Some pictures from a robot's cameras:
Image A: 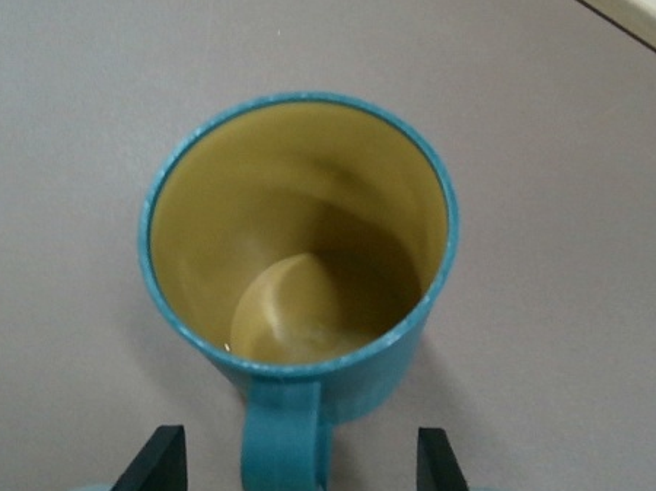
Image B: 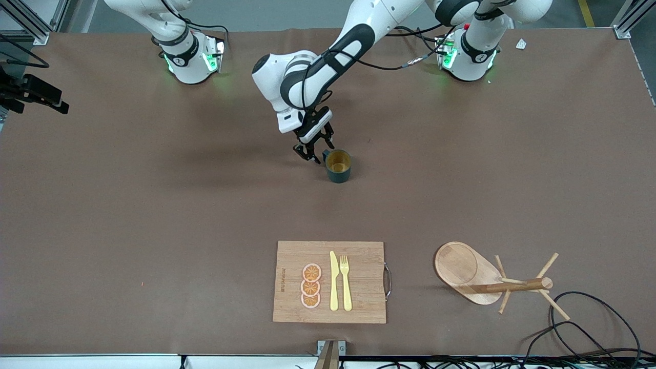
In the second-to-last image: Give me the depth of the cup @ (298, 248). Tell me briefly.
The estimated depth of the cup @ (298, 248) from the camera is 9.5in.

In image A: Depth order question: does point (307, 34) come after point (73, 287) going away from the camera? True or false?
true

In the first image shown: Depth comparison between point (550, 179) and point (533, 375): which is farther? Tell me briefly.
Of point (550, 179) and point (533, 375), the camera is farther from point (550, 179).

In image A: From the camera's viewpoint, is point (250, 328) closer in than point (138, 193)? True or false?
true

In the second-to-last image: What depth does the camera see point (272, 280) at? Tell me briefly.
Point (272, 280) has a depth from the camera of 9.5in.

